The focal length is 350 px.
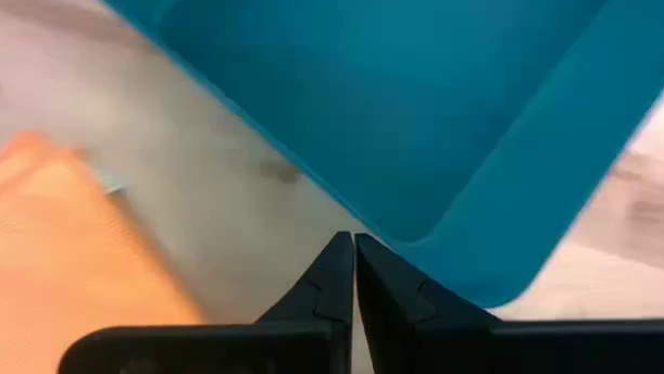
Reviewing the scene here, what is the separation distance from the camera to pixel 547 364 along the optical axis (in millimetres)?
36

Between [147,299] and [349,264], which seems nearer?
[349,264]

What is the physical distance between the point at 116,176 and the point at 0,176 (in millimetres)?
49

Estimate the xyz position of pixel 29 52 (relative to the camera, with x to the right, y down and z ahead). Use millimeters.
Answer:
(-139, -62, 161)

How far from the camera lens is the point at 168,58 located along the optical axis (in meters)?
0.167

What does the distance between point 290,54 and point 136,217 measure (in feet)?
0.346

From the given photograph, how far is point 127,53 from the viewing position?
16.5 cm

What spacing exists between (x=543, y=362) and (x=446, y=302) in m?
0.028

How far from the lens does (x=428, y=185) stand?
177mm

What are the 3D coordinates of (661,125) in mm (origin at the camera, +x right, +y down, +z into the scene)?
(178, -33, 191)

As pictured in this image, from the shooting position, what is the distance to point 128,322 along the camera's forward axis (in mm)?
157

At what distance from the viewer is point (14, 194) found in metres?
0.155

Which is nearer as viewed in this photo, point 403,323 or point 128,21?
point 403,323

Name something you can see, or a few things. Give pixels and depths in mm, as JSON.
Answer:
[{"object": "teal bin", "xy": [417, 101], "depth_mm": 178}]

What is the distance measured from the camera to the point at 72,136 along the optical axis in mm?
160

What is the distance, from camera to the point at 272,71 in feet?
0.562

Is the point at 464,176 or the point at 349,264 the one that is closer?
the point at 349,264

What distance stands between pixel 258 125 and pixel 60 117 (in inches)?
3.54
